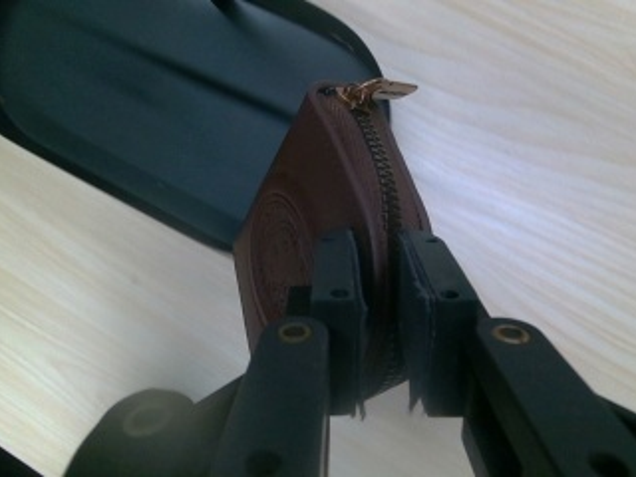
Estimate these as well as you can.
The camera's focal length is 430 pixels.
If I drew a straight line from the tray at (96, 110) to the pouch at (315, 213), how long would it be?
22.9 centimeters
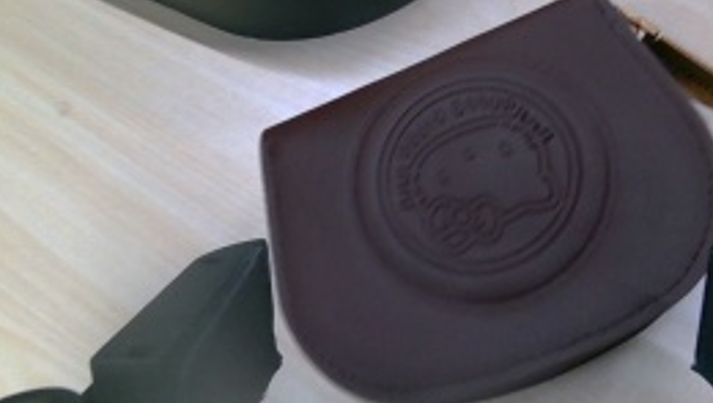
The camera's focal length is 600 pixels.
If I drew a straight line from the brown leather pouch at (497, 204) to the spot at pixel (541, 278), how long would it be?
2.0 centimeters
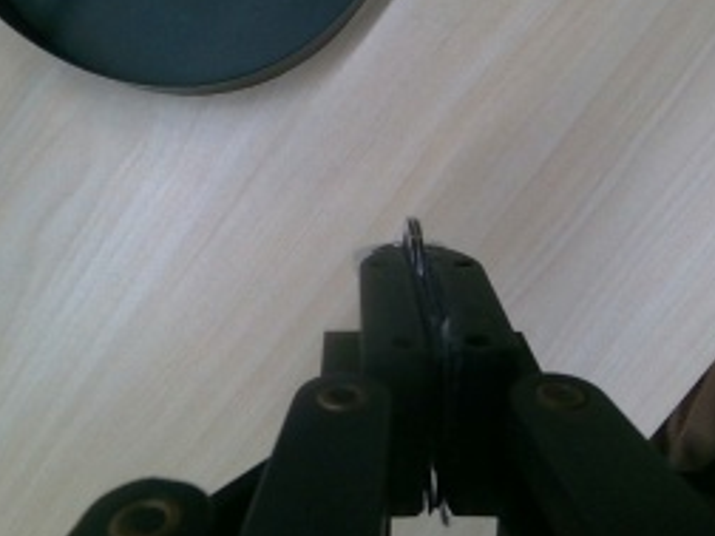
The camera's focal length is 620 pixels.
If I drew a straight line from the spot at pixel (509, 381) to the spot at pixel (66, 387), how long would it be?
20.6 centimeters
